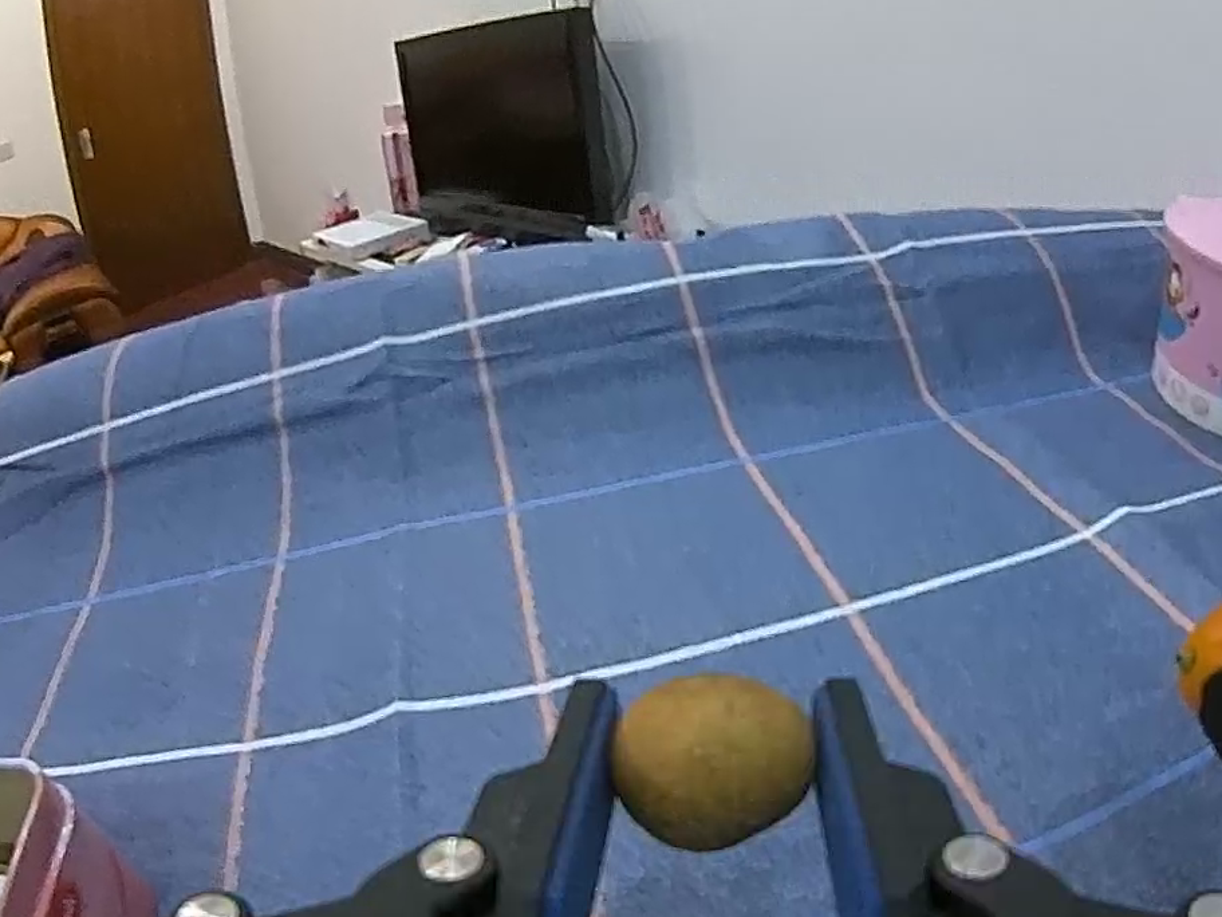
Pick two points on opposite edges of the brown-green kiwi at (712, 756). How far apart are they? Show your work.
Real size ≈ 2.4 cm
Opposite edges: (701, 674), (726, 847)
Size in the image = √((726 − 701)² + (847 − 674)²) = 175 px
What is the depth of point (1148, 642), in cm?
20.9
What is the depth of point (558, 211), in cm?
161.0
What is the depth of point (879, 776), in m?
0.094
